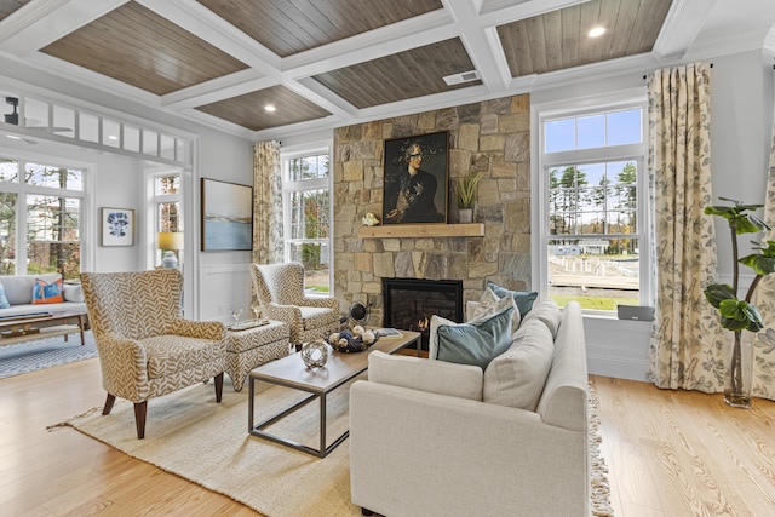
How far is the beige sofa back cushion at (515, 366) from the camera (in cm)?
139.1
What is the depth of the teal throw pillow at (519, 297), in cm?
282.8
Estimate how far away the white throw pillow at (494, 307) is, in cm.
253.1
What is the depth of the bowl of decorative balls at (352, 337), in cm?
274.8
